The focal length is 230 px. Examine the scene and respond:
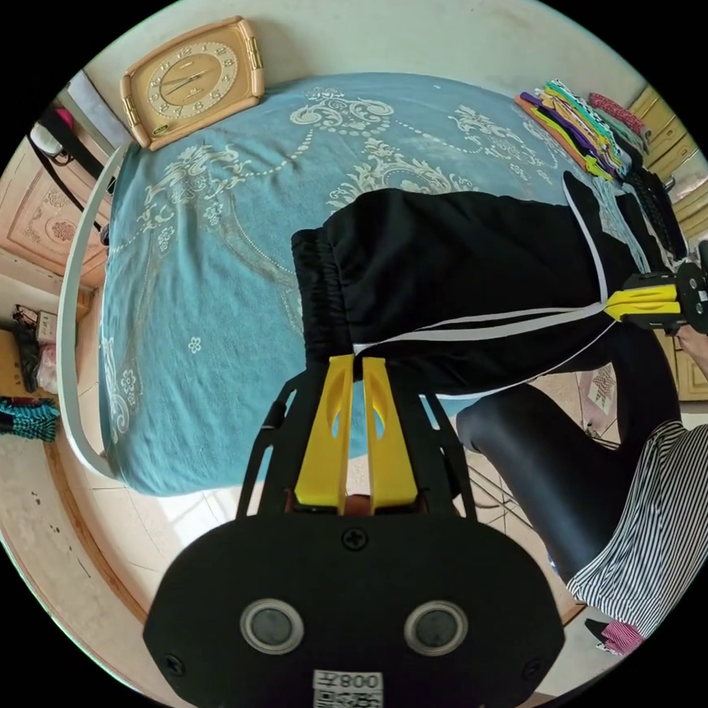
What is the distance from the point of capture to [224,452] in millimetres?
256

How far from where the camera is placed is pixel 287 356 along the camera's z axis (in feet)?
0.90

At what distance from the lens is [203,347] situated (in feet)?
0.90

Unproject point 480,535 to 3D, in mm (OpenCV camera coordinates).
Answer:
(33, 47, 42)

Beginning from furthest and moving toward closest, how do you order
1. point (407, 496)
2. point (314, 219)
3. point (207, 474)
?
point (314, 219)
point (207, 474)
point (407, 496)

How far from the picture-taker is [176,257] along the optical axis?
0.29m

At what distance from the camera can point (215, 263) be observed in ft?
0.96

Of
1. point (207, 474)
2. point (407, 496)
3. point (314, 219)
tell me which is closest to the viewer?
point (407, 496)

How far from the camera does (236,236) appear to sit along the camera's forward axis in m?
0.30

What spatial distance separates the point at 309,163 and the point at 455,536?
1.615 feet

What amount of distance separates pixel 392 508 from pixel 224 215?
43.7cm

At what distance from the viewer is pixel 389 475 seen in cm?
6.5

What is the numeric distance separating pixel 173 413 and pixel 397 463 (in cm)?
33.6

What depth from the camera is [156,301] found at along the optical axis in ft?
0.92

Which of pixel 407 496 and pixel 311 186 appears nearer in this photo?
pixel 407 496

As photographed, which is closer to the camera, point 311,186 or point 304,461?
point 304,461

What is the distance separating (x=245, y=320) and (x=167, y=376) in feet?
0.49

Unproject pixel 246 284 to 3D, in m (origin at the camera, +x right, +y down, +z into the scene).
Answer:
(-0.148, -0.097, 0.288)

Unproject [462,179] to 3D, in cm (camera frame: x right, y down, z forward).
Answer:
(20.5, -33.5, 33.3)

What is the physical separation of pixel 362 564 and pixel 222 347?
30.1 centimetres

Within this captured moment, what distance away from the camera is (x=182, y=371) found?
0.27 metres

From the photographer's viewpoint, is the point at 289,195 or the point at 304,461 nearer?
the point at 304,461

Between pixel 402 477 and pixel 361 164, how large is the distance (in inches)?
18.15
